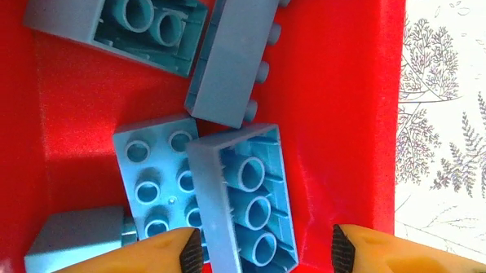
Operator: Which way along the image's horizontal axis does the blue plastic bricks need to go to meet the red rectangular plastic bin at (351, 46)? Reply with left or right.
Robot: right
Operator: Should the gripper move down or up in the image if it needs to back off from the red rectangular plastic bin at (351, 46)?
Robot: down
